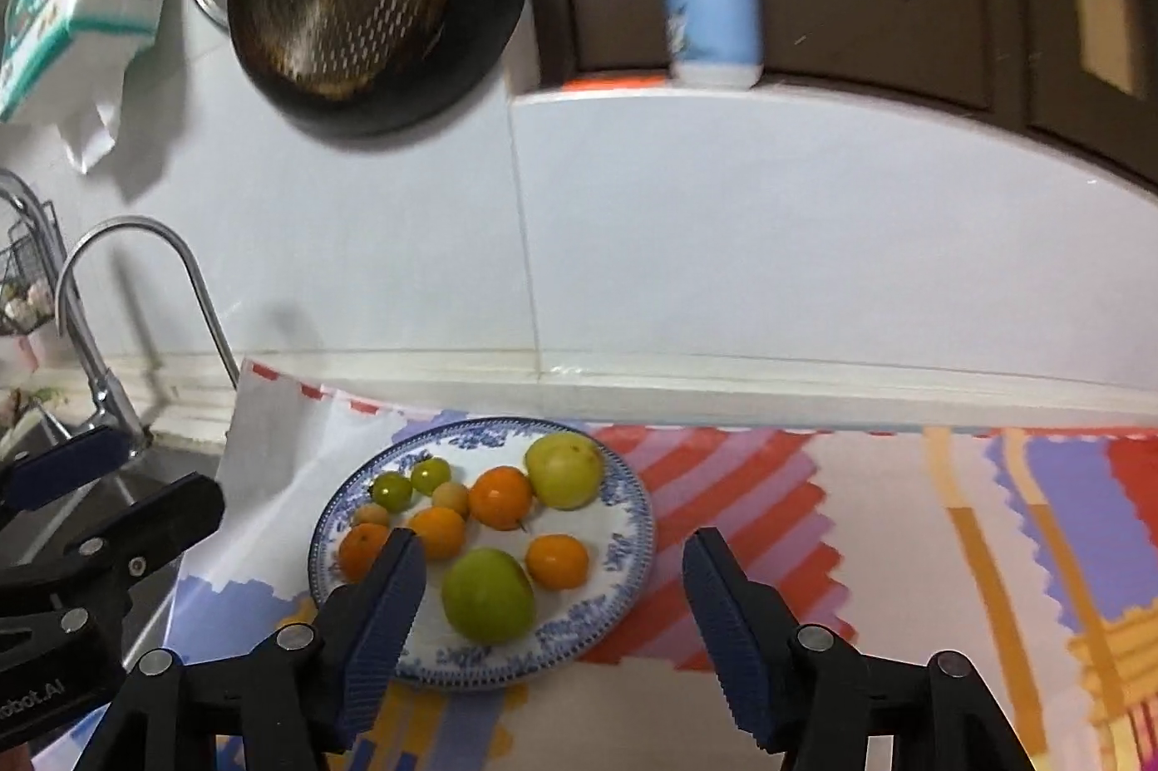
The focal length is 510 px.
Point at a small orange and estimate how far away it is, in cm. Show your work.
Location: (503, 492)
Edge pixels: (484, 524), (518, 469)
Apparent span = √((518 - 484)² + (524 - 469)²) = 65 px
True span ≈ 4.0 cm
Depth = focal length · true span / apparent span = 510 · 4.0 / 65 = 31.4 cm
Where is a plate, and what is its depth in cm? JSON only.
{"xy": [613, 525], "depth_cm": 30.4}
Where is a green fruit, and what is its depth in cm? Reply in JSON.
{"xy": [489, 604], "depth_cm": 23.0}
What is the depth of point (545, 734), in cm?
20.5
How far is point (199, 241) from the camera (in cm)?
38.6
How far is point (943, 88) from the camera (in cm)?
25.0
